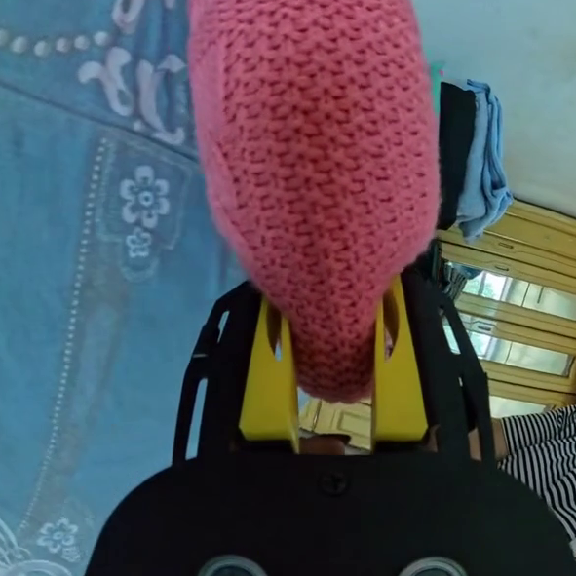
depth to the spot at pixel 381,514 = 0.041 m
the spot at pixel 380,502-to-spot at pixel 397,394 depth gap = 0.026 m
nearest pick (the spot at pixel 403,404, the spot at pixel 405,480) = the spot at pixel 405,480
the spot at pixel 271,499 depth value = 0.047 m
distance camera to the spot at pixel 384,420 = 0.064 m
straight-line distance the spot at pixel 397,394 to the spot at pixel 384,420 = 0.009 m
